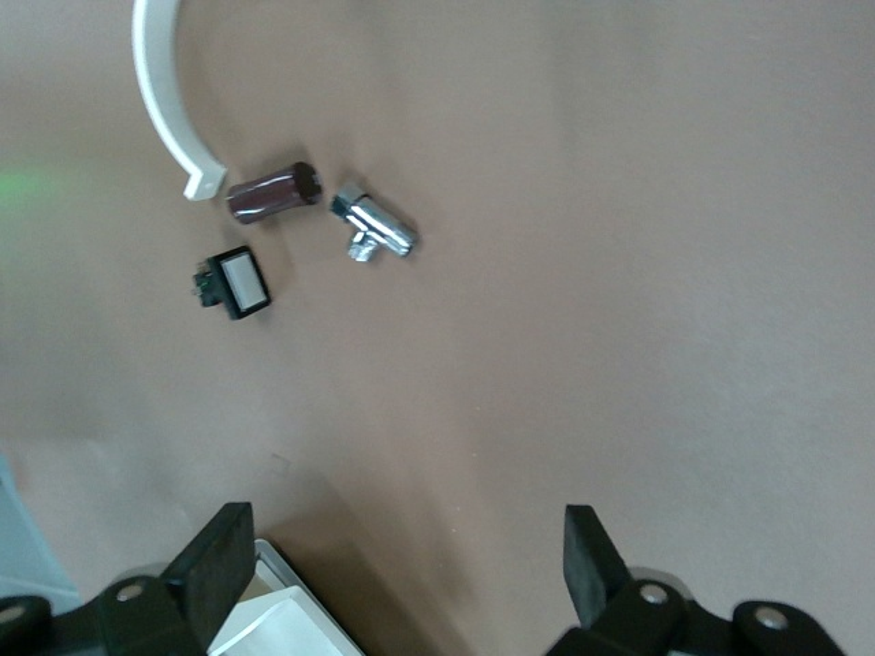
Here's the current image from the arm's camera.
Q1. What's the image-vertical offset of the black switch from the gripper's line in the wrist camera?
A1. Go 0.078m up.

Q2. Which direction along the image's vertical axis must the gripper shift to point at the brown cylinder?
A2. Move up in the image.

Q3. How far forward until the jaws are level with the black switch?
A3. Roughly 0.239m ahead of the tips.

Q4. The black switch sideways from the fingers: how far?
A4. It comes to 0.144m left.

Q5. how far left-right is the brown cylinder relative to the hand
A5. Probably 0.103m left.

